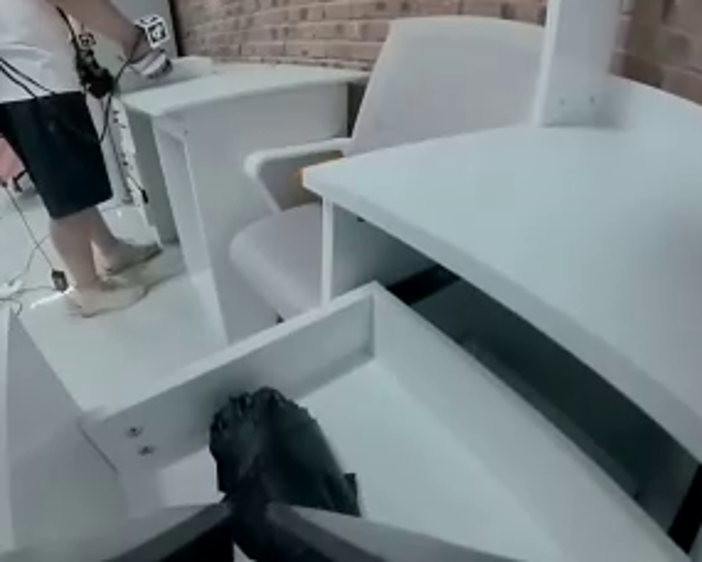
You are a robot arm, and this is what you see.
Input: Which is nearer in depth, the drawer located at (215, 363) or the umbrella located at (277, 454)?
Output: umbrella
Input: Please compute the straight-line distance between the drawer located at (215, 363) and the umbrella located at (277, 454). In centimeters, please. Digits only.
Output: 10
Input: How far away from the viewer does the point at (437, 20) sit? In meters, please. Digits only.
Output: 0.79
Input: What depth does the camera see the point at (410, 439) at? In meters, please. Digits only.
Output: 0.33
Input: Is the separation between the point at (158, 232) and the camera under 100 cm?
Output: no
